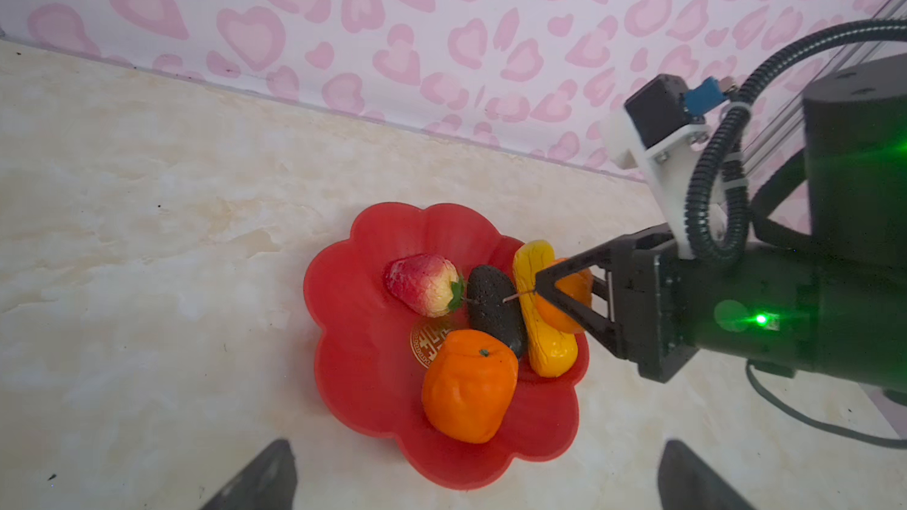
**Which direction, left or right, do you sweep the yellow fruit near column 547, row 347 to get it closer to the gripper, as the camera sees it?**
Left.

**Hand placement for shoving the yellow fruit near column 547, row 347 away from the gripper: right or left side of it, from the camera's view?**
Left.

